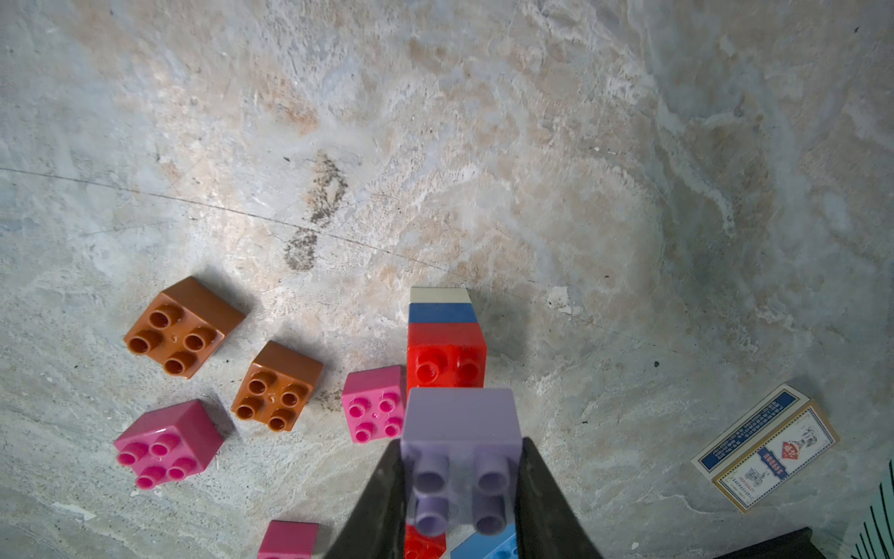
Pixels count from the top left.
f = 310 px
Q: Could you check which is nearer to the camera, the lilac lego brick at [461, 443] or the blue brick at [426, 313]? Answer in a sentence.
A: It looks like the lilac lego brick is nearer.
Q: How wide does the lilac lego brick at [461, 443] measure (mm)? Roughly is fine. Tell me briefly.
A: The lilac lego brick at [461, 443]: about 30mm.
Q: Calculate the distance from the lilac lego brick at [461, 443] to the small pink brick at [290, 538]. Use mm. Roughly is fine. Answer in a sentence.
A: It comes to 211mm.
